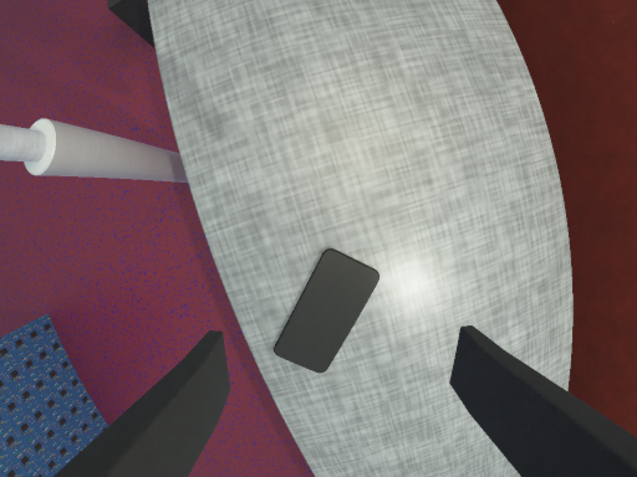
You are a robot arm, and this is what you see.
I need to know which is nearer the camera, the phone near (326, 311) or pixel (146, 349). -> It looks like the phone near (326, 311) is nearer.
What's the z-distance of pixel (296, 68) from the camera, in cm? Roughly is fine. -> I'd estimate 35 cm.
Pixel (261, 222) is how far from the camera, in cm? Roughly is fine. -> The depth is 37 cm.
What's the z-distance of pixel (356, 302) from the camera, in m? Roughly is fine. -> It's 0.38 m away.
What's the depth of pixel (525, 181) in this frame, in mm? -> It's 371 mm away.
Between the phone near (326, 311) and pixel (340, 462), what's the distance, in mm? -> 291 mm
